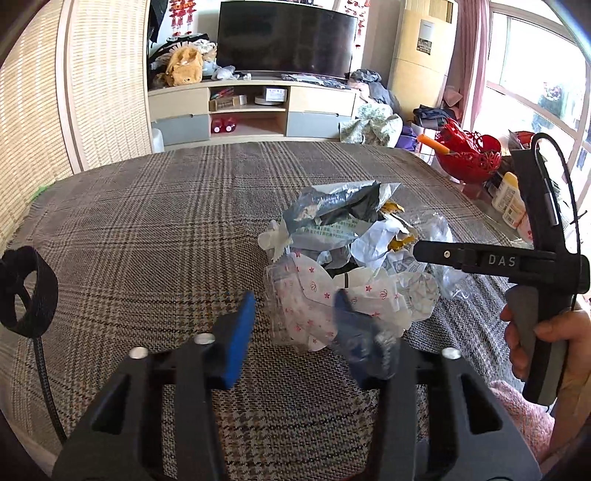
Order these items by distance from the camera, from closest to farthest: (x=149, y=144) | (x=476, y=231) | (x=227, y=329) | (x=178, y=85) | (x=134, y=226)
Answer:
(x=227, y=329) < (x=134, y=226) < (x=476, y=231) < (x=149, y=144) < (x=178, y=85)

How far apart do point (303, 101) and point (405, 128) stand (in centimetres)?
78.1

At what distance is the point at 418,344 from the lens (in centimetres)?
16.3

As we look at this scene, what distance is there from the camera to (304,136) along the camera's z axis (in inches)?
56.94

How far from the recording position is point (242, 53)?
3.993ft

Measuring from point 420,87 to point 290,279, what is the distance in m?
2.00

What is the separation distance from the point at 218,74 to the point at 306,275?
147.6 cm

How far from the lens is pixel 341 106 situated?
1336 millimetres

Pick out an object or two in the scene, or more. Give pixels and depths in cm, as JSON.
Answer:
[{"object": "red basket", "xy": [467, 155], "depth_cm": 40.4}, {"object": "TV cabinet", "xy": [251, 111], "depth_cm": 140.5}, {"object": "plaid tablecloth", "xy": [148, 229], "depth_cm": 23.1}]

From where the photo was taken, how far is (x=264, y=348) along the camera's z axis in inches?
6.18

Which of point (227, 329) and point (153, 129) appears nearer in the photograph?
point (227, 329)

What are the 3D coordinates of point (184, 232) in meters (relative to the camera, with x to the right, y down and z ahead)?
(-0.126, -0.007, 0.235)

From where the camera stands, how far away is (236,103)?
127.4 cm

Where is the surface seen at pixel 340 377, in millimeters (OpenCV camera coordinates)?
(32, 101, 143)

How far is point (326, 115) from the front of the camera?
136.8cm

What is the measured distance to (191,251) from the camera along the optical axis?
21.6cm

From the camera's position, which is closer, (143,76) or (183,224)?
(183,224)

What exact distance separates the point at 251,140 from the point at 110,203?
1.29 meters
